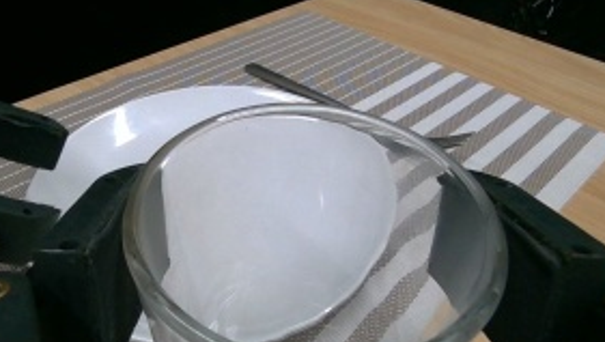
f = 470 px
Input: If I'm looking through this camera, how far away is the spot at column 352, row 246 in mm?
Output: about 125 millimeters
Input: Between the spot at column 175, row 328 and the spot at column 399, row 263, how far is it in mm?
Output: about 65 millimeters
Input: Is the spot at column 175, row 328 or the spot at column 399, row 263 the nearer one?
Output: the spot at column 175, row 328
